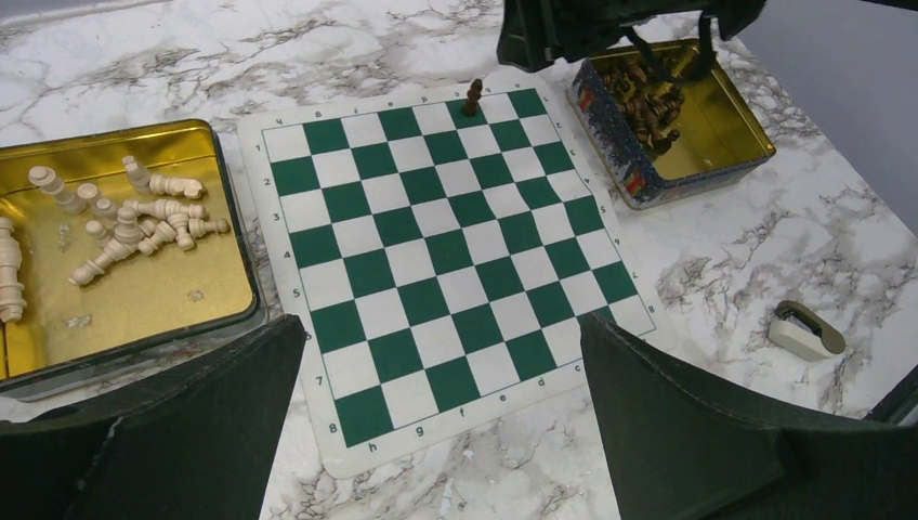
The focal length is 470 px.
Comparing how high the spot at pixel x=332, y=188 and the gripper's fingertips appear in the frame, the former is higher.
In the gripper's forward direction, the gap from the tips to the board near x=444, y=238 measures 217 millimetres.
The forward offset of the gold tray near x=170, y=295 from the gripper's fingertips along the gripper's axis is 136 millimetres.
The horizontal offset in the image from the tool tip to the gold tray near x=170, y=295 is 220 millimetres left.
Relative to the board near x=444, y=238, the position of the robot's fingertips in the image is lower.
